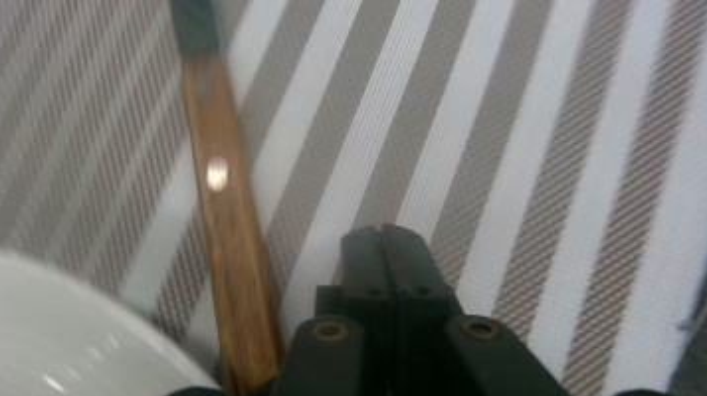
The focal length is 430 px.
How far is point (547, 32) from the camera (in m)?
0.13
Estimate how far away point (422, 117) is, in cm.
12.6
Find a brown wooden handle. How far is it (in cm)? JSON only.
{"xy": [236, 256], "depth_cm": 11.8}
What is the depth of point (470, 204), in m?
0.12
